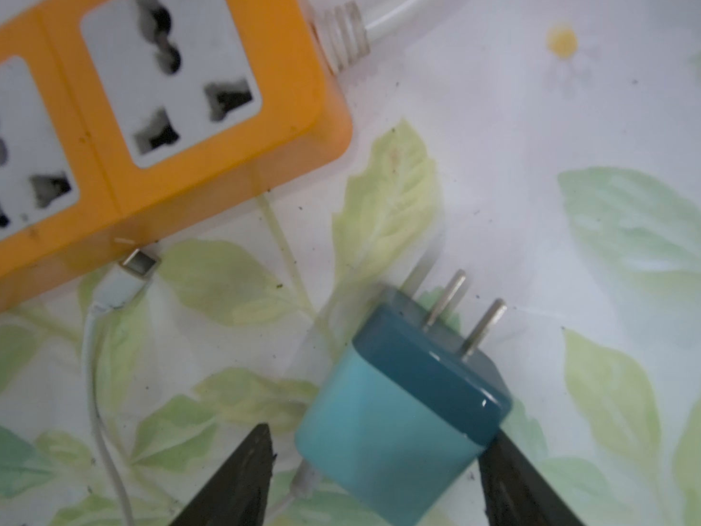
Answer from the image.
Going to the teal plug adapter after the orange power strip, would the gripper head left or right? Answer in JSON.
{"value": "right"}
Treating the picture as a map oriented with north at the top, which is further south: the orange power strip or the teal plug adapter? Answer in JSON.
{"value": "the teal plug adapter"}
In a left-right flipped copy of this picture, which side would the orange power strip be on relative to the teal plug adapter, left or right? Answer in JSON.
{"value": "right"}
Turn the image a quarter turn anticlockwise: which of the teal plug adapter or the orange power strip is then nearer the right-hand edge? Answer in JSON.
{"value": "the teal plug adapter"}
